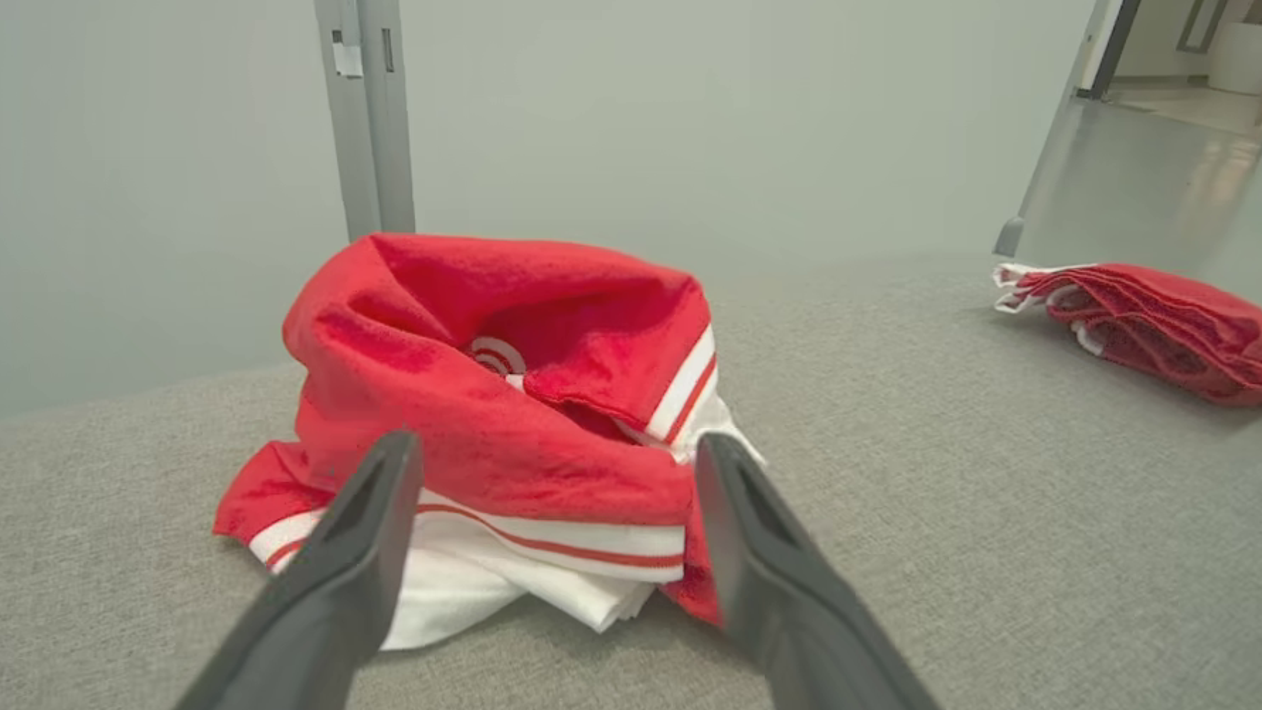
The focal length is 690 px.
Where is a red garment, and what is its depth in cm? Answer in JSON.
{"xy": [1157, 320], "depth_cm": 35.4}
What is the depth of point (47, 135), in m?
0.519
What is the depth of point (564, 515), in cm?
19.8
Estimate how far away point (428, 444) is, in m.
0.202
